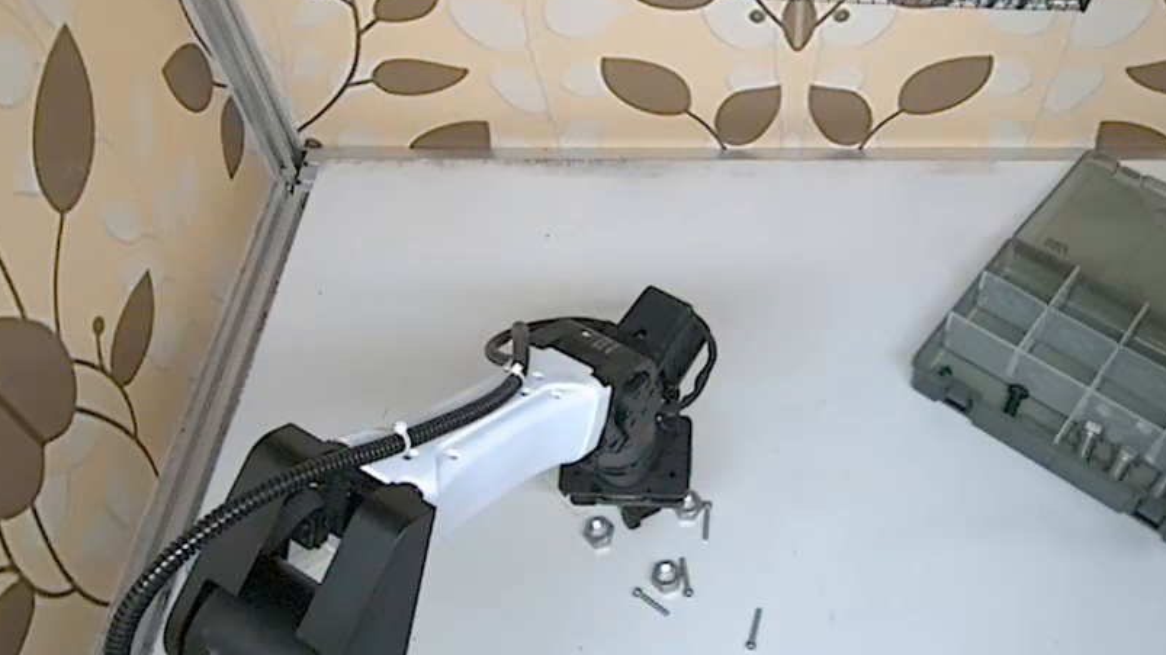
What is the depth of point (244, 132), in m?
1.21
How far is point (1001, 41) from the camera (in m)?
1.15
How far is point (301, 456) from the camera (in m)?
0.50
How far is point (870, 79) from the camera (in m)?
1.18
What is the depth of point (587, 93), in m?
1.20
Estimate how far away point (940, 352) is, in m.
1.05
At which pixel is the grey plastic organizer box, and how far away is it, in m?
(1105, 308), 1.065 m
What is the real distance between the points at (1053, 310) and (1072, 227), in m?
0.17
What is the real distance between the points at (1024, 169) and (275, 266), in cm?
83.9
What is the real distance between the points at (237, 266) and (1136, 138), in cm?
103.5
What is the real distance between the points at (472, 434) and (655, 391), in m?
0.17
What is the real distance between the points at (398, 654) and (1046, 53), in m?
0.91
